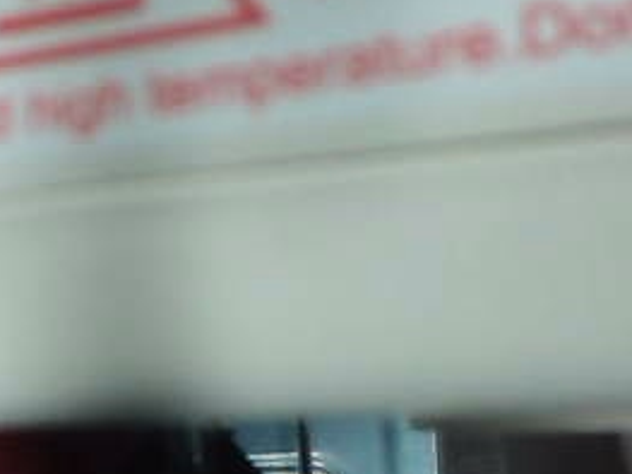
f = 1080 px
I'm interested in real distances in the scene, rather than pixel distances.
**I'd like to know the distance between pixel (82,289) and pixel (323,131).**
0.6 inches

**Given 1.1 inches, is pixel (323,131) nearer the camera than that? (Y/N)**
N

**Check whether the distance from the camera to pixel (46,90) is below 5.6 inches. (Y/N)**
Y

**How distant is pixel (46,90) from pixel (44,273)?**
0.4 inches

